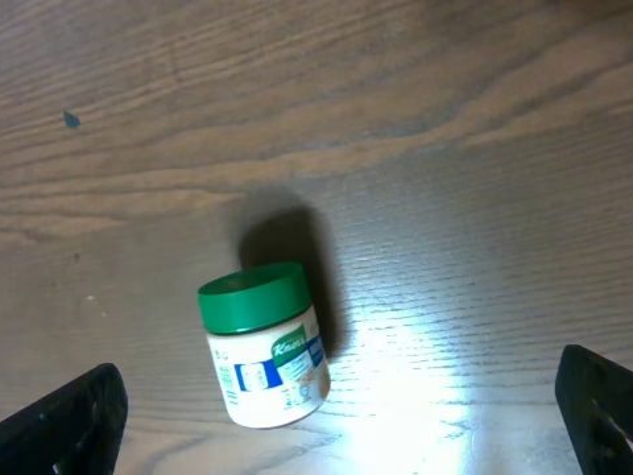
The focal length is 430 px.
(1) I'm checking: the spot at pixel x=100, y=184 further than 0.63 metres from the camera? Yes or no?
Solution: no
